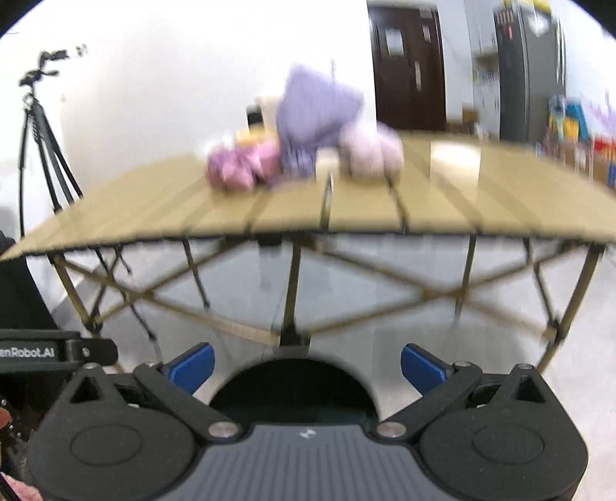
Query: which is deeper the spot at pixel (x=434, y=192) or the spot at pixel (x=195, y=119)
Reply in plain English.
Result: The spot at pixel (x=195, y=119) is the more distant one.
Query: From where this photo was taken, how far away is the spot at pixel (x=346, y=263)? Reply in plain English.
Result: That's 0.278m.
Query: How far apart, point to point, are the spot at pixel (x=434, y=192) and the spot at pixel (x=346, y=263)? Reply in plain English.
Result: That's roughly 0.113m.
